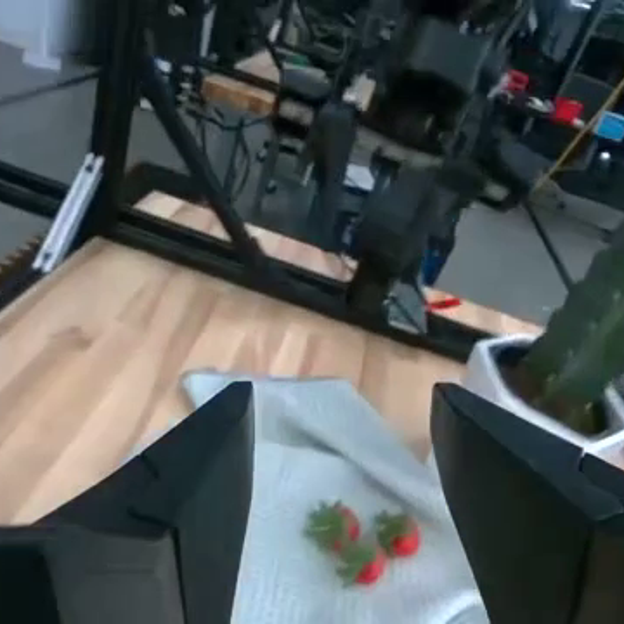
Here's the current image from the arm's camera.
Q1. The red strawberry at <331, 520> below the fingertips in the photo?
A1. yes

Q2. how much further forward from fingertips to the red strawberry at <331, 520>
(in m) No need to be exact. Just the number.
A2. 0.25

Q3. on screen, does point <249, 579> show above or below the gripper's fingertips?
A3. below

